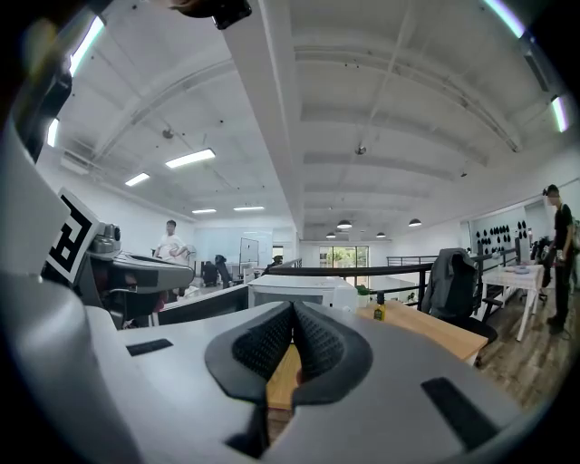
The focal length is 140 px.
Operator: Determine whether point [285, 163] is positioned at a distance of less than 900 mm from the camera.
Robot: no
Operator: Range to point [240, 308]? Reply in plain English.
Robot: Point [240, 308] has a depth from the camera of 52.8 cm.
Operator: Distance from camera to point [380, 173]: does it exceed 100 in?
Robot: yes
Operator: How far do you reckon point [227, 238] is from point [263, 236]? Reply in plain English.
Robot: Point [227, 238] and point [263, 236] sit about 207.2 cm from each other.
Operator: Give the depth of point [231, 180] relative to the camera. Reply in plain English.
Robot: The distance between the lens and point [231, 180] is 539.9 cm.
